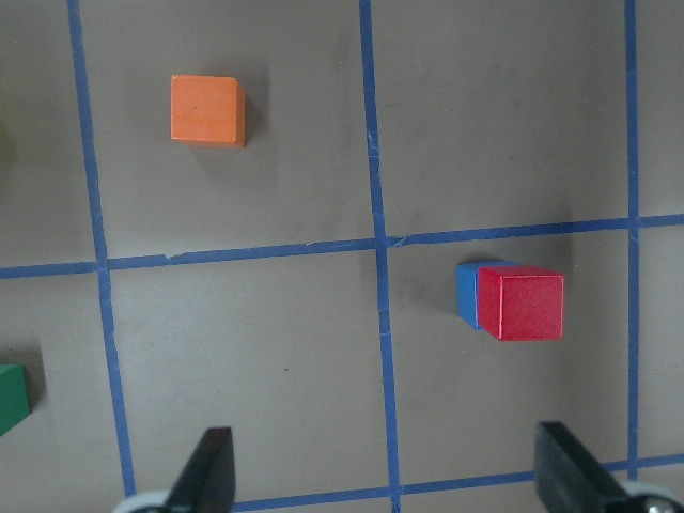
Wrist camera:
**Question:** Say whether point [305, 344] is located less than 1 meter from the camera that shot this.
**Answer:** yep

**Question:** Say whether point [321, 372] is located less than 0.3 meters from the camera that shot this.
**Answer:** nope

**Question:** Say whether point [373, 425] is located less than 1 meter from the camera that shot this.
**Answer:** yep

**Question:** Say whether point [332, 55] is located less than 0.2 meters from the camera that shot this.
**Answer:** nope

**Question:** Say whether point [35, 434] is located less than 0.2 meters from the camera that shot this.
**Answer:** nope

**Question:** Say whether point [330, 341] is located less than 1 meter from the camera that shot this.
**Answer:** yep

